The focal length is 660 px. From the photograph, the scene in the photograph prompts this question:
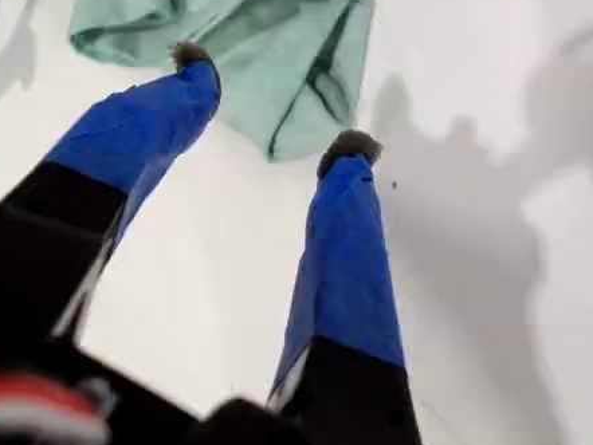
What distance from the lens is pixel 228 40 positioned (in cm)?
31.1

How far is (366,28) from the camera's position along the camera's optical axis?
0.29m

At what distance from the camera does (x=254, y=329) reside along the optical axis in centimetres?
33.4

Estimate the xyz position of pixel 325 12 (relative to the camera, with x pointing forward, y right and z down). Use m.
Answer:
(0.294, 0.013, -0.095)

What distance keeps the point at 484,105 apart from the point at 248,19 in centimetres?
11.9

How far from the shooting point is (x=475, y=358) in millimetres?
266

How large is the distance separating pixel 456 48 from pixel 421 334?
0.395ft

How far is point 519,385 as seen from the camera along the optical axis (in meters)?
0.26

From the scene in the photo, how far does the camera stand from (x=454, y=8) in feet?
0.88

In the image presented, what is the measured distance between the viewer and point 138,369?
15.01 inches

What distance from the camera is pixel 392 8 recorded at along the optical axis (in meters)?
0.28

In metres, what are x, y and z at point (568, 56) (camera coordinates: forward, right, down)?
(0.235, 0.099, -0.060)

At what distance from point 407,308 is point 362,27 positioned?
0.13 metres

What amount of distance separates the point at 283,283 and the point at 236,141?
0.08 m

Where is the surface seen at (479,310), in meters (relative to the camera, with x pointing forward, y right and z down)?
(0.263, 0.073, 0.035)

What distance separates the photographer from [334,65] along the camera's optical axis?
0.979ft
